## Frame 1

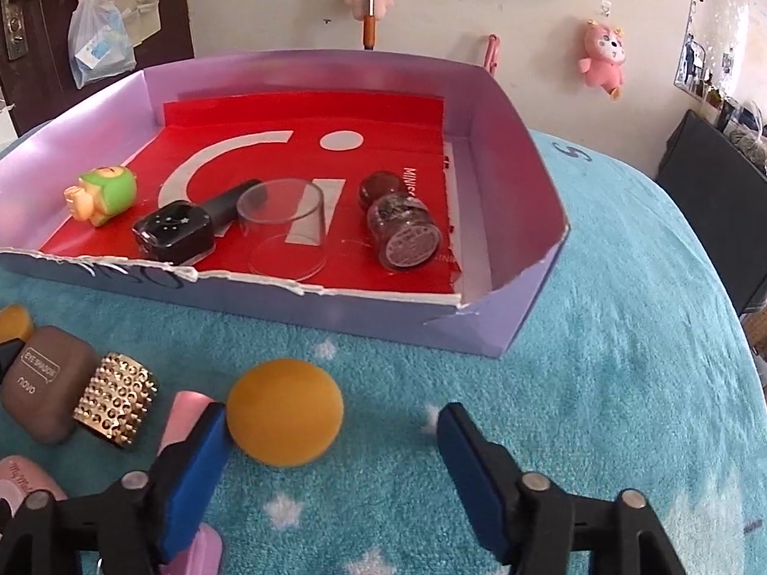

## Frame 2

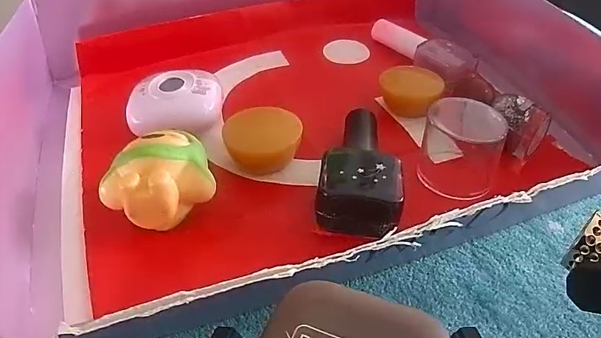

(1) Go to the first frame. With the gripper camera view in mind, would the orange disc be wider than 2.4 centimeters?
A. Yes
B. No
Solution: A
